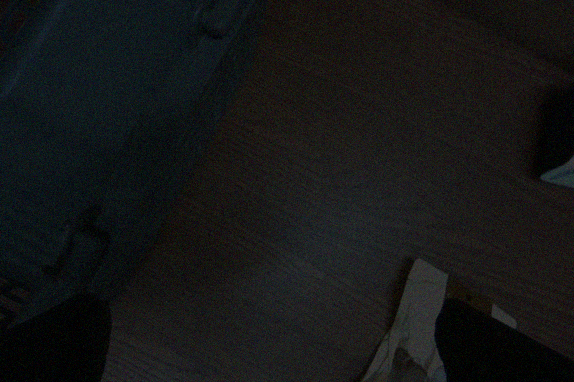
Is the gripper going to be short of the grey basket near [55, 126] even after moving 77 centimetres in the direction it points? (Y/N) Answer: N.
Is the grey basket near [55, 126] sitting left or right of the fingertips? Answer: Left.
